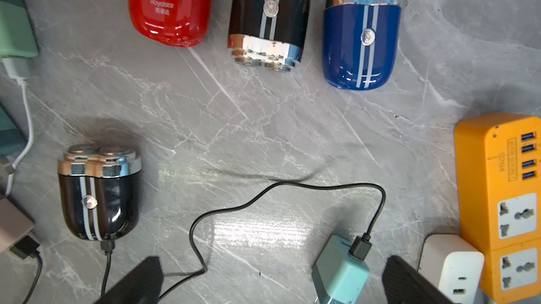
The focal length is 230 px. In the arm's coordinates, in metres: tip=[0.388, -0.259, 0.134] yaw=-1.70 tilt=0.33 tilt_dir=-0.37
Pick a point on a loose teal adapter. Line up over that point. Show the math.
Loose teal adapter: at (341, 274)
Where the gripper would land: (264, 176)
Gap right in the image ≈ 0.060 m
Gap up in the image ≈ -0.067 m
Image right, in the arm's axes = (cos(yaw), sin(yaw)) = (cos(-1.70), sin(-1.70)) = (-0.129, -0.992)
Image up, in the arm's axes = (-sin(yaw), cos(yaw)) = (0.992, -0.129)
Move = gap right * image right + gap up * image up = 0.060 * (-0.129, -0.992) + (-0.067) * (0.992, -0.129) = (-0.074, -0.051) m
Goal = tip + move = (0.388, -0.259) + (-0.074, -0.051) = (0.314, -0.310) m
Distance to move = sqrt((-0.074)^2 + (-0.051)^2) = 0.090 m
Lined up before the move (within 0.02 m)? 0.090 >= 0.02, so no
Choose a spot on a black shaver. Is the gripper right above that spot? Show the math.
Black shaver: at (98, 196)
Where the gripper would land: (264, 176)
Gap right in the image ≈ -0.125 m
Gap up in the image ≈ -0.001 m
Image right, in the arm's axes = (cos(yaw), sin(yaw)) = (cos(-1.70), sin(-1.70)) = (-0.129, -0.992)
Image up, in the arm's axes = (-sin(yaw), cos(yaw)) = (0.992, -0.129)
Move = gap right * image right + gap up * image up = -0.125 * (-0.129, -0.992) + (-0.001) * (0.992, -0.129) = (0.015, 0.124) m
Goal = tip + move = (0.388, -0.259) + (0.015, 0.124) = (0.403, -0.135) m
Distance to move = sqrt(0.015^2 + 0.124^2) = 0.125 m
Lined up (within 0.02 m)? 0.125 >= 0.02, so no
